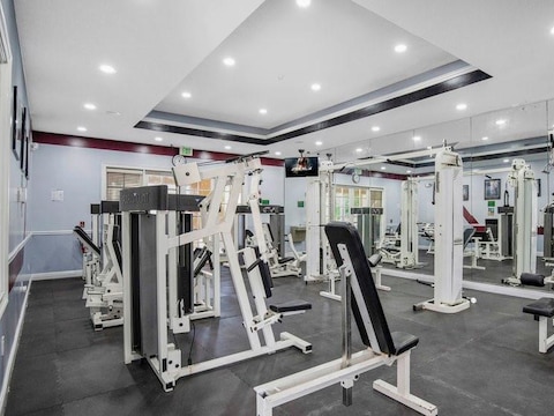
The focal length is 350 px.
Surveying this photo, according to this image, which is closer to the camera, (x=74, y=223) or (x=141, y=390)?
(x=141, y=390)

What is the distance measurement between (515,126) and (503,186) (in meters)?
1.64

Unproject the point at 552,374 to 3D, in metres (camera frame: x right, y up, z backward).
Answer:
(2.18, -1.33, -2.59)

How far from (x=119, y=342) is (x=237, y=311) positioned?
4.67ft

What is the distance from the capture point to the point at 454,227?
14.2 ft

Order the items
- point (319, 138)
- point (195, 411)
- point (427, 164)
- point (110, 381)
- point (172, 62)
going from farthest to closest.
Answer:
1. point (427, 164)
2. point (319, 138)
3. point (172, 62)
4. point (110, 381)
5. point (195, 411)

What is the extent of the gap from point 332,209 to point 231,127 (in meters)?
2.98

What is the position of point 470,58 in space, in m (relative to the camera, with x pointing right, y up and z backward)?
(1.97, 1.52, -3.41)

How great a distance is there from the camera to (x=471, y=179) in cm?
678

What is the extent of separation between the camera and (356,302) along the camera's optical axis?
2.09m

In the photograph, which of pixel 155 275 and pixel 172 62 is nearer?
pixel 155 275

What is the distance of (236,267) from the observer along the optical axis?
2954 mm

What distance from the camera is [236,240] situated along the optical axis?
841 centimetres

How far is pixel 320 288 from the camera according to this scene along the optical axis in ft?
19.7

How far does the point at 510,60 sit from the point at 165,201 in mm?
3594

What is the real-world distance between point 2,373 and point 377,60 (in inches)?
176

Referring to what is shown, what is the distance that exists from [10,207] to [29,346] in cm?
165

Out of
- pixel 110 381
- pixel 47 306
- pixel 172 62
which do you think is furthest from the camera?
pixel 47 306

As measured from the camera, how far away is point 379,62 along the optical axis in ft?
13.9

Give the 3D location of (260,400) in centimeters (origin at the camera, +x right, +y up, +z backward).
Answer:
(-7, -93, -173)

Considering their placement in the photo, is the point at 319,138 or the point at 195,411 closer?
the point at 195,411

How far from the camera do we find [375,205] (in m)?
9.16

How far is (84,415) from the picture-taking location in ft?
7.91
